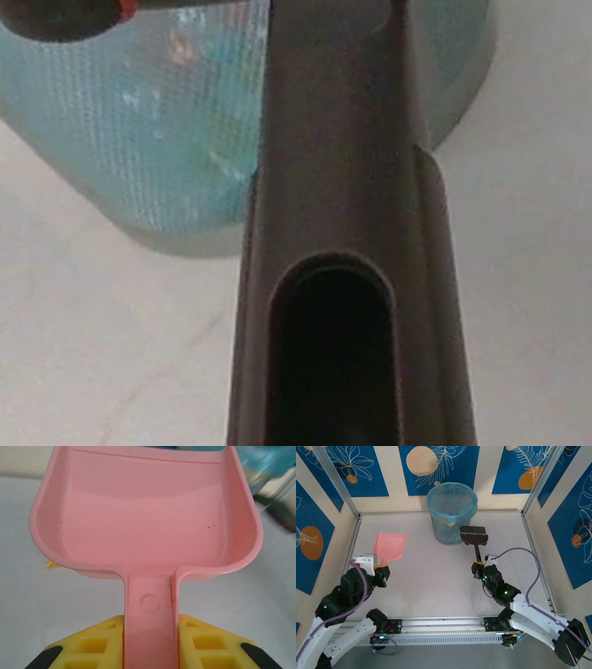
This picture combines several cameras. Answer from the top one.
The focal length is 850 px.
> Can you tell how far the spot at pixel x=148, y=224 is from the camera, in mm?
The camera is 366 mm from the spot at pixel x=148, y=224.
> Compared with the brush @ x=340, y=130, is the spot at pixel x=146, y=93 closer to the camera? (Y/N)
N
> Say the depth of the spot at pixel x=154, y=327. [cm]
35.5 cm or so.
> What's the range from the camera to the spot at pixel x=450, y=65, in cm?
Close to 34.0 cm.
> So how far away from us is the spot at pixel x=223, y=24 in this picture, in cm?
Roughly 28.4 cm from the viewpoint.
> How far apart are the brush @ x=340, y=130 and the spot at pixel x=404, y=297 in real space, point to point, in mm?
About 22 mm apart.
